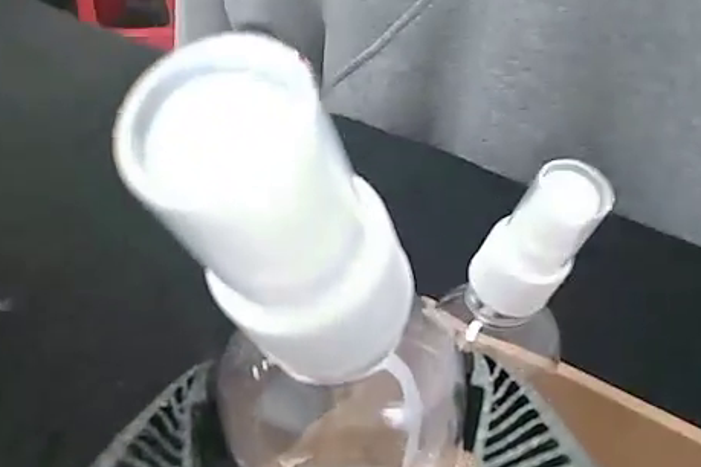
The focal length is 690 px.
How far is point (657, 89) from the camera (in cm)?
38.1
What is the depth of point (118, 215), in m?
0.383
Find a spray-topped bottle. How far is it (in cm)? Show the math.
Pixel: (523, 261)
Opposite edges: (496, 338), (558, 161)
Size in pixels = √((558 - 496)² + (338 - 161)²) = 188 px
Actual size ≈ 5.4 cm
Depth = focal length · actual size / size in pixels = 690 · 5.4 / 188 = 19.8 cm
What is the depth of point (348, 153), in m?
0.426
